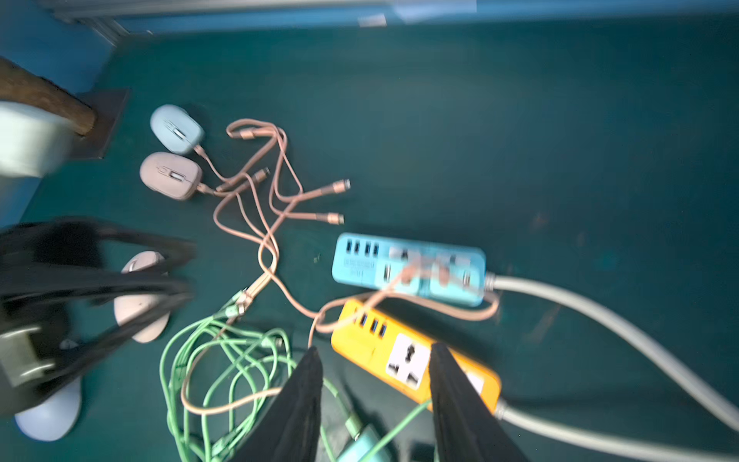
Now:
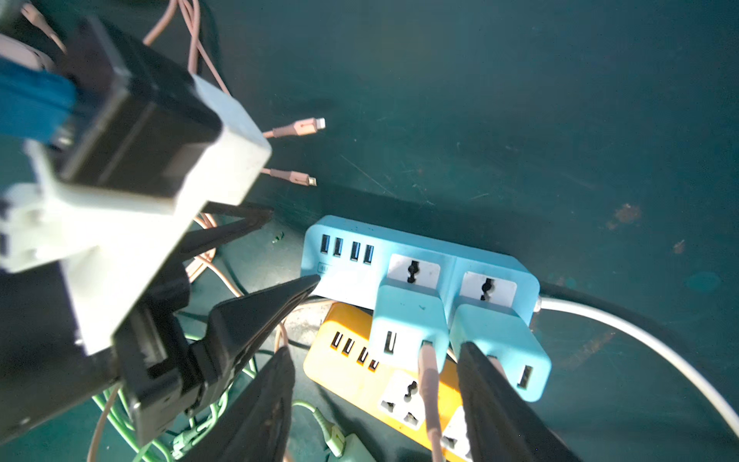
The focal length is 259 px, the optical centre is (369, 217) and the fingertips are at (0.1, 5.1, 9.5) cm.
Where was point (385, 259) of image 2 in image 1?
[385, 250]
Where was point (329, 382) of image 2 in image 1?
[350, 351]
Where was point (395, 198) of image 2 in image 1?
[394, 225]
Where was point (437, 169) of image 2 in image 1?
[420, 211]
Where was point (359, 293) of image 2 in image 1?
[370, 277]
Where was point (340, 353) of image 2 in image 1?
[357, 325]
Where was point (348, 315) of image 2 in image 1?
[363, 299]
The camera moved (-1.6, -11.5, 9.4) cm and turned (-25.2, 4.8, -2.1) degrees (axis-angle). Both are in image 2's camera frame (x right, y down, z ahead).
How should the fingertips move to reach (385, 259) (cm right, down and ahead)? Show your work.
Match in image 1: (385, 250)
Lens distortion: small
Corrected for the turn = (385, 250) rotated by (25.2, -4.8, 2.1) degrees = (364, 133)
Shift in y = 133 - 259 = -126 px
Pixels from centre = 133 - 217 = -84 px
Depth = (focal length * move down - pixels from centre * move ahead) / shift = (259 * (-11.5) - (-84) * 9.4) / (-126) = (-2978.5 - (-789.6)) / (-126) = -2188.9 / (-126) = 17.4 cm
Right of the camera: about 1.1 cm
Down from the camera: about 2.6 cm
Offset = (right, down, depth) - fingertips = (1.1, 2.6, 17.4) - (0.1, 5.1, 9.5) = (1.0, -2.5, 7.9) cm
Would closing now pinch that exact spot? no
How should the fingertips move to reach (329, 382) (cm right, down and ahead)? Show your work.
Match in image 1: (350, 351)
Lens distortion: small
Corrected for the turn = (350, 351) rotated by (25.2, -4.8, 2.1) degrees = (329, 226)
Shift in y = 226 - 382 = -156 px
Pixels from centre = 226 - 217 = 9 px
Depth = (focal length * move down - pixels from centre * move ahead) / shift = (259 * (-11.5) - 9 * 9.4) / (-156) = (-2978.5 - 84.6) / (-156) = -3063.1 / (-156) = 19.6 cm
Right of the camera: about -3.0 cm
Down from the camera: about 11.6 cm
Offset = (right, down, depth) - fingertips = (-3.0, 11.6, 19.6) - (0.1, 5.1, 9.5) = (-3.1, 6.5, 10.1) cm
Would closing now pinch that exact spot? no
